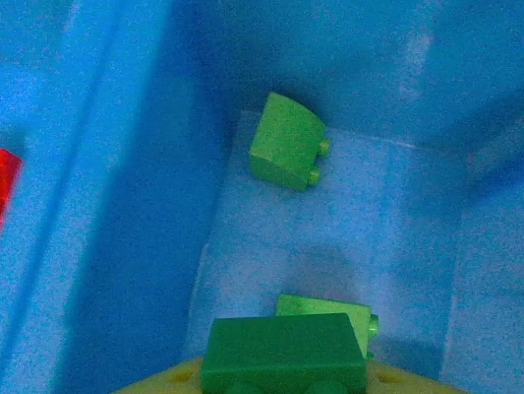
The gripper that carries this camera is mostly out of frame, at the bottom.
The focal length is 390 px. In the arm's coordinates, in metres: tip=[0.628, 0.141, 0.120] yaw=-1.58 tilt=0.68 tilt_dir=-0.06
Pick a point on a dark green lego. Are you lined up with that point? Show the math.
Dark green lego: at (285, 365)
Where the gripper would land if lowered vertically: (287, 379)
Error right in the image ≈ -0.001 m
Error up in the image ≈ 0.005 m
Image right, in the arm's axes = (cos(yaw), sin(yaw)) = (cos(-1.58), sin(-1.58)) = (-0.009, -1.000)
Image up, in the arm's axes = (-sin(yaw), cos(yaw)) = (1.000, -0.009)
Move = error right × image right + error up × image up = -0.001 × (-0.009, -1.000) + 0.005 × (1.000, -0.009) = (0.005, 0.001) m
New position = tip + move = (0.628, 0.141) + (0.005, 0.001) = (0.633, 0.142) m
Distance to move = √(0.005² + 0.001²) = 0.005 m
Lined up (within 0.02 m)? 0.005 < 0.02, so yes
